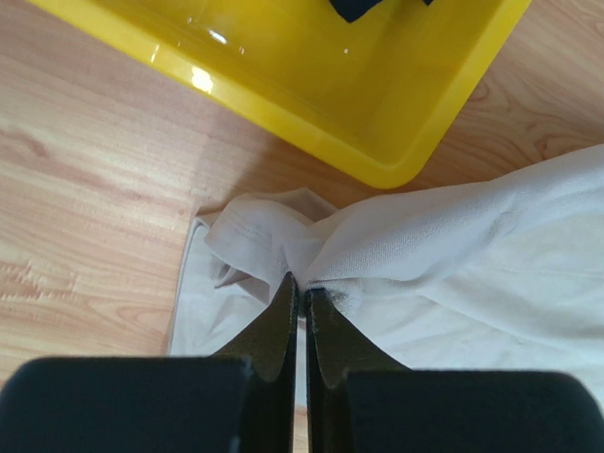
- point <224, 75> or the fabric located at <502, 255> farther away: fabric located at <502, 255>
- measured distance the fabric located at <502, 255> to point <85, 296> (cm): 29
- depth to point <515, 318> (cm): 31
